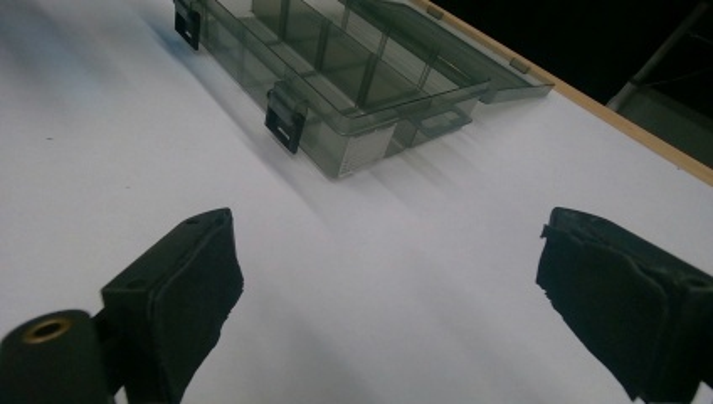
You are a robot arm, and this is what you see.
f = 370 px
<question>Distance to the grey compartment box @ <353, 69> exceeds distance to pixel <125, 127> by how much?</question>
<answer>About 5.3 centimeters further away.</answer>
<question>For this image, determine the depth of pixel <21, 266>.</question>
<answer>It's about 13.1 centimeters away.</answer>
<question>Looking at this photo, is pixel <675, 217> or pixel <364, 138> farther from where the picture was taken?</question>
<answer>Pixel <675, 217> lies farther out.</answer>
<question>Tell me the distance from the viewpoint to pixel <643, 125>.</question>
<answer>Looks like 140.5 centimeters.</answer>
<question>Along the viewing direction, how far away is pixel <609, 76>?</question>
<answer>Around 175.6 centimeters.</answer>
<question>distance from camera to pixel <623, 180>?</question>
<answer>Pixel <623, 180> sits about 27.9 centimeters away.</answer>
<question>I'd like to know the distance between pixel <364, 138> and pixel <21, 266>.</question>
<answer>That's roughly 14.7 centimeters.</answer>
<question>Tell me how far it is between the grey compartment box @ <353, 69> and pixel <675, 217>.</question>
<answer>Just about 25.3 centimeters.</answer>
